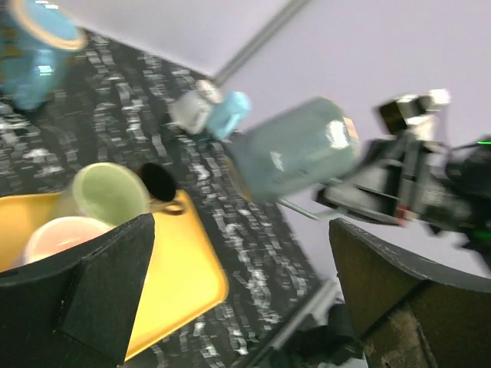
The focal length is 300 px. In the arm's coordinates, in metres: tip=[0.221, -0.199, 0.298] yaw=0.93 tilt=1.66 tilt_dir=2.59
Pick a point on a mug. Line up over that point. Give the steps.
Mug: pixel (104, 192)
Spot straight below the gripper: (27, 361)
Gap right in the picture ≈ -0.020 m, ignoring height (the point only appears right of the landing spot because of the viewpoint)
Gap up in the picture ≈ 0.184 m
Picture right, in the arm's axes = (cos(yaw), sin(yaw)) = (cos(0.93), sin(0.93)) = (0.598, 0.802)
Picture up, in the arm's axes = (-sin(yaw), cos(yaw)) = (-0.802, 0.598)
Move = gap right × picture right + gap up × picture up = -0.020 × (0.598, 0.802) + 0.184 × (-0.802, 0.598) = (-0.160, 0.094) m
Target = tip + move = (0.221, -0.199) + (-0.160, 0.094) = (0.061, -0.105) m
Distance to move = √((-0.160)² + 0.094²) = 0.186 m
Lined up already (within 0.02 m)? 0.186 ≥ 0.02, so no
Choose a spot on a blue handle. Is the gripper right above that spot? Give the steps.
Blue handle: pixel (33, 88)
Spot straight below the gripper: (27, 361)
Gap right in the picture ≈ -0.154 m
Gap up in the picture ≈ 0.264 m
Picture right, in the arm's axes = (cos(yaw), sin(yaw)) = (cos(0.93), sin(0.93)) = (0.598, 0.802)
Picture up, in the arm's axes = (-sin(yaw), cos(yaw)) = (-0.802, 0.598)
Move = gap right × picture right + gap up × picture up = -0.154 × (0.598, 0.802) + 0.264 × (-0.802, 0.598) = (-0.304, 0.034) m
Target = tip + move = (0.221, -0.199) + (-0.304, 0.034) = (-0.083, -0.165) m
Distance to move = √((-0.304)² + 0.034²) = 0.306 m
Lined up (within 0.02 m)? 0.306 ≥ 0.02, so no
